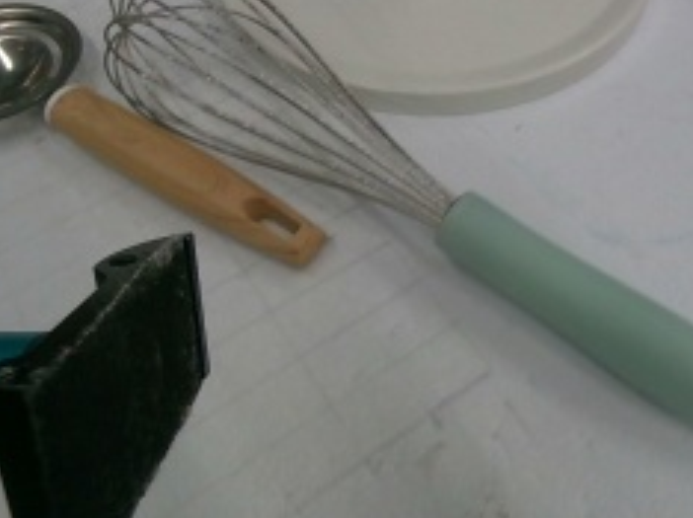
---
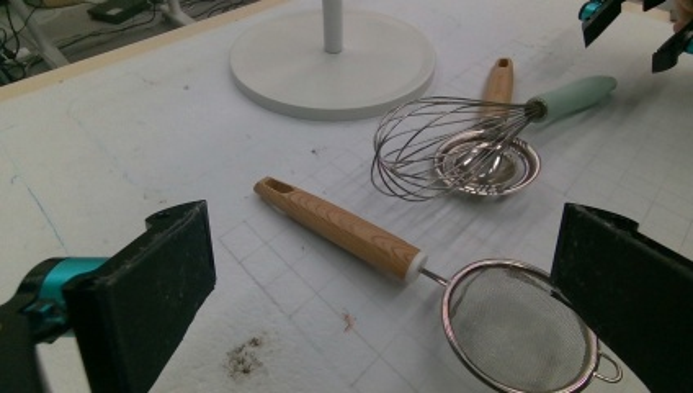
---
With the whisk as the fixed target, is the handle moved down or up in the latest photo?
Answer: up
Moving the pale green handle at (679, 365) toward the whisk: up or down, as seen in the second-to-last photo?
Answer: up
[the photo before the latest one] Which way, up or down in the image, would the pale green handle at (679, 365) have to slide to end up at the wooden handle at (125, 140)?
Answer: up
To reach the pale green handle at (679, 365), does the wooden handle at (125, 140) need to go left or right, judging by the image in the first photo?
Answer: right
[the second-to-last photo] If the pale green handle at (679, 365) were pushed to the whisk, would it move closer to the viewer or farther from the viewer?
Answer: farther
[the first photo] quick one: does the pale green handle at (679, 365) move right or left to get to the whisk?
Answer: left
